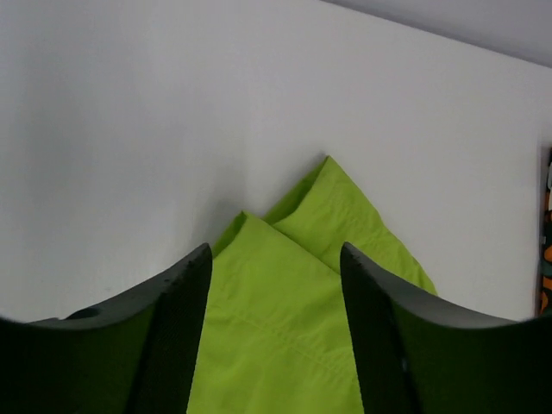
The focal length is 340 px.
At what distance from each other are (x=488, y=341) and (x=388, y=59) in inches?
12.64

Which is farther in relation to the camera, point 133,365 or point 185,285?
point 185,285

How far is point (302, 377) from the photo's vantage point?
0.281 m

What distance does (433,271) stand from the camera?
348 millimetres

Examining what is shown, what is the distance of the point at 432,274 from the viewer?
0.348 metres

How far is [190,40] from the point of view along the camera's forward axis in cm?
24.1

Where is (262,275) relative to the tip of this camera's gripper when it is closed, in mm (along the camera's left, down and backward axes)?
(11, 33, -108)

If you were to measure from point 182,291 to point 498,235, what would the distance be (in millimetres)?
409

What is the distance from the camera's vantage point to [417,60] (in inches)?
12.97

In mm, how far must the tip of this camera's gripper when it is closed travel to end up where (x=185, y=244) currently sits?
112

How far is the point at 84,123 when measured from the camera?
215 millimetres

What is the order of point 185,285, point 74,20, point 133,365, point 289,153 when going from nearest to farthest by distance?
point 133,365, point 185,285, point 74,20, point 289,153

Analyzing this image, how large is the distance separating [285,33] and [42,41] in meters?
0.169

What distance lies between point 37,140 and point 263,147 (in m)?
0.148

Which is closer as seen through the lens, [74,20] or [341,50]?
[74,20]

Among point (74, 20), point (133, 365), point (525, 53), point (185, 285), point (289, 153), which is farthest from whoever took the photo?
point (525, 53)

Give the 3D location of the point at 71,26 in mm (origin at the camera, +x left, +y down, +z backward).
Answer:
(132, -116, -212)

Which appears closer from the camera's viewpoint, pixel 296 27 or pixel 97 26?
pixel 97 26

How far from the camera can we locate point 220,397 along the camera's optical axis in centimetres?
24.8

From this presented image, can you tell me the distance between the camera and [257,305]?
259 millimetres

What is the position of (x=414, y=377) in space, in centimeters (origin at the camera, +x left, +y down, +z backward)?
(-2.7, 3.4, -6.7)

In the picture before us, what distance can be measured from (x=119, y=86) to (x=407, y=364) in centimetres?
23.4

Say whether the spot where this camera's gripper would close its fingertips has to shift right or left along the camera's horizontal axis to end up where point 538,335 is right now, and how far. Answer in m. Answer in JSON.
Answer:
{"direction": "right", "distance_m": 0.033}

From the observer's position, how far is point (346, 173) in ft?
0.937

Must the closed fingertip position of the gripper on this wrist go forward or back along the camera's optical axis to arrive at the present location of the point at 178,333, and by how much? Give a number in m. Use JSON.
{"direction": "back", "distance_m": 0.052}

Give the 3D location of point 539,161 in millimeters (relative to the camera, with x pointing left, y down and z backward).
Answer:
(-328, -60, -419)

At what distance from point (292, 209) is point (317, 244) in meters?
0.037
